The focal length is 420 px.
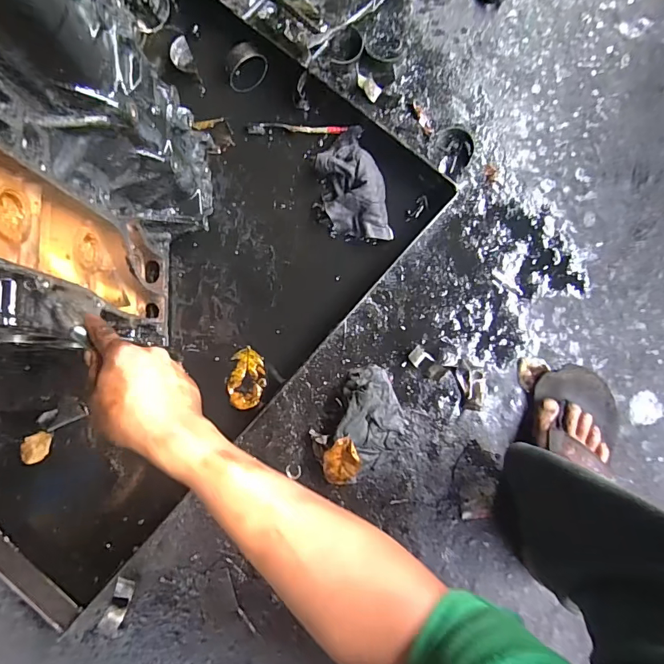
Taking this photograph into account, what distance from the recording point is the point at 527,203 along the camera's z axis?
2.175ft

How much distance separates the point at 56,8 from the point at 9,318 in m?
0.24

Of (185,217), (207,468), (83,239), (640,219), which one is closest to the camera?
(207,468)

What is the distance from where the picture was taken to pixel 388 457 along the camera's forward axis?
62.4 cm

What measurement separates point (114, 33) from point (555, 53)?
668 millimetres

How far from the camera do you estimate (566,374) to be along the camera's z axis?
594 mm

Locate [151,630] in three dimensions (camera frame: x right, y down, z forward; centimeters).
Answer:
(-26.2, 43.3, 61.5)

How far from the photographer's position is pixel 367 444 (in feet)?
2.03

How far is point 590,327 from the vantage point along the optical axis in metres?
0.65

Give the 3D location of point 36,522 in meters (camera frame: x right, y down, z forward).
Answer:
(-0.437, 0.282, 0.627)

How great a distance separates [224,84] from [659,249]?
74.0 cm

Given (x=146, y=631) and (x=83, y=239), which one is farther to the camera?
(x=146, y=631)

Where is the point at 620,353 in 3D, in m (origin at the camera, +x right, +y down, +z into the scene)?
(0.436, 0.032, 0.639)

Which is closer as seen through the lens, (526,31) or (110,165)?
(110,165)

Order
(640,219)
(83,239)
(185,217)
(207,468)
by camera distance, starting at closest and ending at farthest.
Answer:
(207,468), (83,239), (185,217), (640,219)

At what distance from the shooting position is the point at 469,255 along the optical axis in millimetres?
656

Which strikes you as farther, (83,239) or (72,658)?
(72,658)

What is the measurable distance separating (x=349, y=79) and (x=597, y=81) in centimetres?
40.3

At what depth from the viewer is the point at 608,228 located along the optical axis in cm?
66.8

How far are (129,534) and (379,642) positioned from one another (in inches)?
19.44

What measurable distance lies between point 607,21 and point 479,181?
1.173 ft

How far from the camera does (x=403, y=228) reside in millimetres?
650

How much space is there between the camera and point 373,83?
2.200ft
